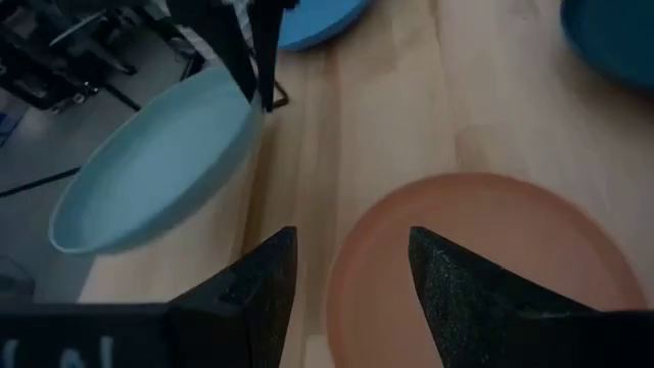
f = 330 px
camera range to the surface at (x=37, y=78) ... 3.1m.
the surface at (x=95, y=51) depth value ... 3.0m.
camera depth of the surface at (x=101, y=24) ... 3.4m.
the surface at (x=37, y=78) / the surface at (x=95, y=51) distance ... 0.7m.
farther object (the surface at (x=489, y=336) | the surface at (x=104, y=89)) ... The surface at (x=104, y=89).
